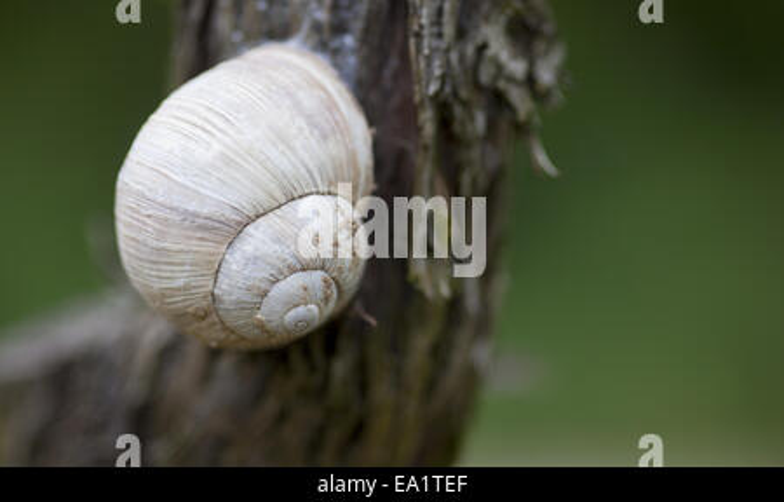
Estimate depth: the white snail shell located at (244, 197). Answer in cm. Somewhere near 14.2 centimeters.
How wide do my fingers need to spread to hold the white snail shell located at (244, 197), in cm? It measures about 3.8 centimeters.
